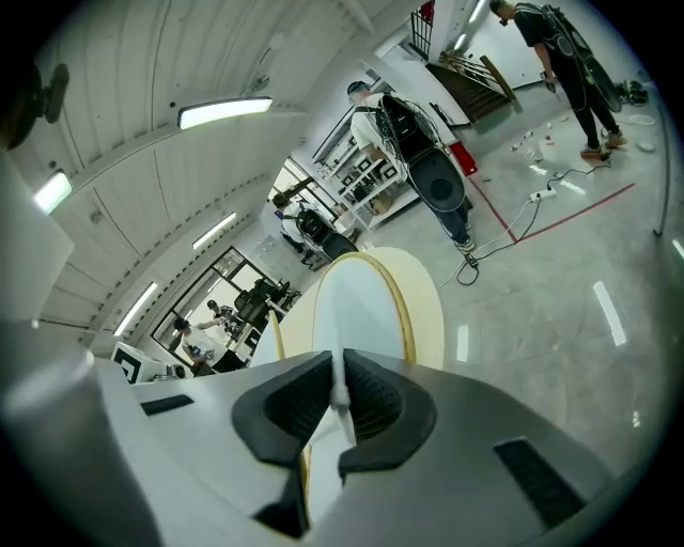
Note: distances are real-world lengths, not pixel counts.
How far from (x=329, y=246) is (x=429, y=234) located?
1267 millimetres

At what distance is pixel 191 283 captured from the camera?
3.685m

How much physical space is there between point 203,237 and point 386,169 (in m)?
3.819

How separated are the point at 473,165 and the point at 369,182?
1881 millimetres

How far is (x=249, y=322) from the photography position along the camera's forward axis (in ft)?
7.133

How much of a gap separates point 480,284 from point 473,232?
62.6 cm

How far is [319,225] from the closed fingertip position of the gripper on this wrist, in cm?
181.4

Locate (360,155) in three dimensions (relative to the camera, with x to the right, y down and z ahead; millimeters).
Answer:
(387, -2032, 2504)

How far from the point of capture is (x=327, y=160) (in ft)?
10.315

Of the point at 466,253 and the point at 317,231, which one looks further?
the point at 317,231

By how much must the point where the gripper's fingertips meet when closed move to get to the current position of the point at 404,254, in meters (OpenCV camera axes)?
(0.230, -0.106, 0.421)

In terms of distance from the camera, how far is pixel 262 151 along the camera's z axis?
283.2 centimetres

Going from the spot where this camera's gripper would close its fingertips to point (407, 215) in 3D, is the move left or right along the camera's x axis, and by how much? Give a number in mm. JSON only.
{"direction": "right", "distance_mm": 1258}

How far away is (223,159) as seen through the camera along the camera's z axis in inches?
82.48

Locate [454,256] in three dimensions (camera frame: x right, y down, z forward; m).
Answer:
(1.092, -0.125, 1.336)

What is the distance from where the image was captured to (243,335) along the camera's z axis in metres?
2.181

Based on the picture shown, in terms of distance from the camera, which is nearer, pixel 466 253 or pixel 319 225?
pixel 466 253

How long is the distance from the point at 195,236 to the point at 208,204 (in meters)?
0.913

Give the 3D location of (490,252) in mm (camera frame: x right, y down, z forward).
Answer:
(1198, -139, 1006)

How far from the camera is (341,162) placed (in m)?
2.636

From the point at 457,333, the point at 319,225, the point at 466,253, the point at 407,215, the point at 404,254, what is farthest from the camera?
the point at 407,215

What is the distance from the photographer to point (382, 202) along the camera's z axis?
2.962m

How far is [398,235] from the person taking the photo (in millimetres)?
2526

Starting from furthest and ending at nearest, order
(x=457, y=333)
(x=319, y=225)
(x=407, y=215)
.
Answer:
(x=407, y=215)
(x=319, y=225)
(x=457, y=333)

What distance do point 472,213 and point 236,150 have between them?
143.20 inches

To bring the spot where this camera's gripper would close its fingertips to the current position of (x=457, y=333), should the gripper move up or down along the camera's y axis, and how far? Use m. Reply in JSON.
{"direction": "down", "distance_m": 0.363}
